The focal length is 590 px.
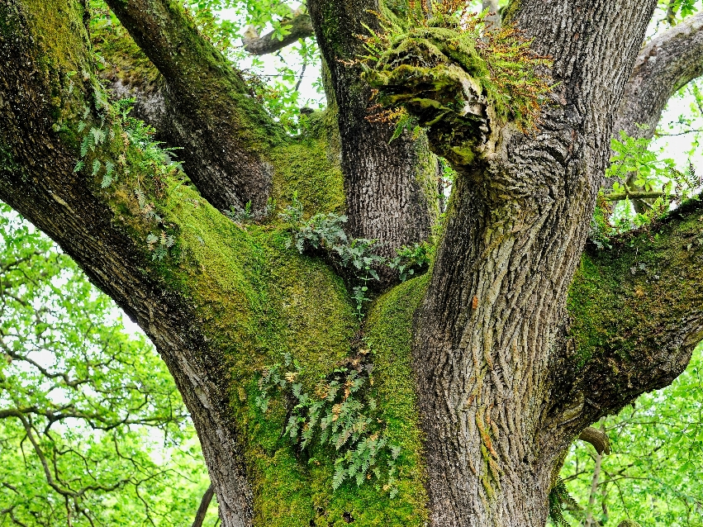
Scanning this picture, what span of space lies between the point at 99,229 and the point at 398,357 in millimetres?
2028

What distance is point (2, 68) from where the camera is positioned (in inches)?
127

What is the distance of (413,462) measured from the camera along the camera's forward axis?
3.56m

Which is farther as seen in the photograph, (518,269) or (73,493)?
(73,493)

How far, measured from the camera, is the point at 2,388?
939cm

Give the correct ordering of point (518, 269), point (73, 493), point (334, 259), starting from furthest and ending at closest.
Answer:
point (73, 493), point (334, 259), point (518, 269)

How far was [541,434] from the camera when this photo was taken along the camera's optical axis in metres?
3.76

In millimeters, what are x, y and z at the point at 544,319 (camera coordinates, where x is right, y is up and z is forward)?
(1132, -327, 3461)

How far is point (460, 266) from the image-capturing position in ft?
11.0

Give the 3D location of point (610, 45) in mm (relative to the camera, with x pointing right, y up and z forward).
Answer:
(1468, 1241, 3352)

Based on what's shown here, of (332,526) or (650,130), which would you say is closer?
(332,526)

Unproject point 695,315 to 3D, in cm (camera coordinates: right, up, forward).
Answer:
(200, -30, 342)

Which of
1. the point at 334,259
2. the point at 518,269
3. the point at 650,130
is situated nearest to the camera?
the point at 518,269

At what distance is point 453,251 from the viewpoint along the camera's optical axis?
3.41 m

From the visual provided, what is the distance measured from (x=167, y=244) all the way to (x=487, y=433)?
7.40 feet

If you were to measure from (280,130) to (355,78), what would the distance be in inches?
36.9

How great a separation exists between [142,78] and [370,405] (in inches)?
154

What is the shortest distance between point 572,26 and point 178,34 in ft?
10.6

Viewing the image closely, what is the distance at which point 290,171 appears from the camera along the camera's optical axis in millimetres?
5237

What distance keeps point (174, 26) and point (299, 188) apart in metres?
1.69

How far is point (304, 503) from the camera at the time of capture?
142 inches

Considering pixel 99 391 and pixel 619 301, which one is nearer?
pixel 619 301

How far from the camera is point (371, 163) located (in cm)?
502
